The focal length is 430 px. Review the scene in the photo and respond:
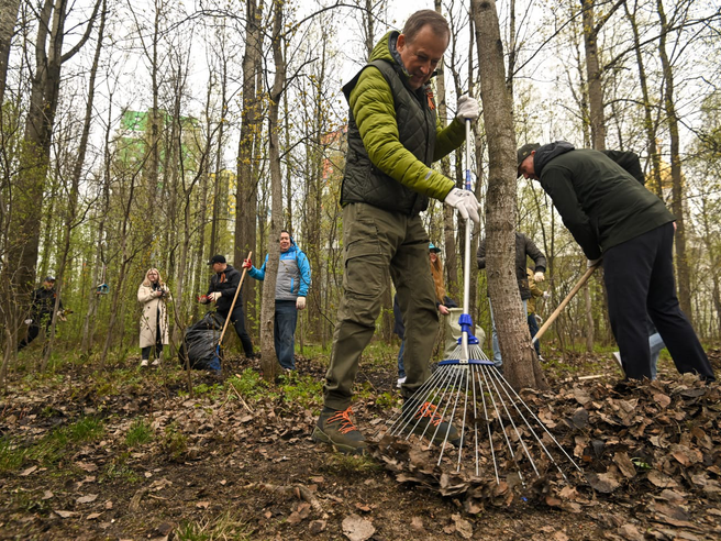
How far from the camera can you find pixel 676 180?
38.0 ft

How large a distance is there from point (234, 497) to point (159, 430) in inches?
58.2

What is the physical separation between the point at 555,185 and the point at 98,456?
3.57m

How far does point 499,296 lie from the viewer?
342 cm

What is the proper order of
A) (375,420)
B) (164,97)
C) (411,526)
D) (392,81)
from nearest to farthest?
(411,526) → (392,81) → (375,420) → (164,97)

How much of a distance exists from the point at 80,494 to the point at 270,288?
3.22m

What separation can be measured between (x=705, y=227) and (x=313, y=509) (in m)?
20.6

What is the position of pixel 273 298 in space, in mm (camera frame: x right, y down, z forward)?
(-1045, 334, 5205)

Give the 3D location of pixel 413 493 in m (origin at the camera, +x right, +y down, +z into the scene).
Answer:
(0.24, 0.99, 1.93)

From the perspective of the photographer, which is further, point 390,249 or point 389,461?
point 390,249

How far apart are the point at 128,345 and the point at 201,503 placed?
7.11 meters

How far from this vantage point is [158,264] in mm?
10884

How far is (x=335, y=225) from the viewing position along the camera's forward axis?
32.4 ft

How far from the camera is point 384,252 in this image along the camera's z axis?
2498mm

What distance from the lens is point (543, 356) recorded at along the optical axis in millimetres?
7316

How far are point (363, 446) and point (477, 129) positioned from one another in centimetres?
596

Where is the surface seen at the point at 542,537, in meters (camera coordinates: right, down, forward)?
(0.69, 1.02, 1.64)

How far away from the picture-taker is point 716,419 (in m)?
2.27

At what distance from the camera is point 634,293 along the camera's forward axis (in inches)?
112

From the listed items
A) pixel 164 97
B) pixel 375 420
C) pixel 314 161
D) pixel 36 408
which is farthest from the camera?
pixel 314 161

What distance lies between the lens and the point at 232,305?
22.1 feet

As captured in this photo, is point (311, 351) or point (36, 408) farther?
point (311, 351)

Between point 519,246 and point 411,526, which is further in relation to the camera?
point 519,246
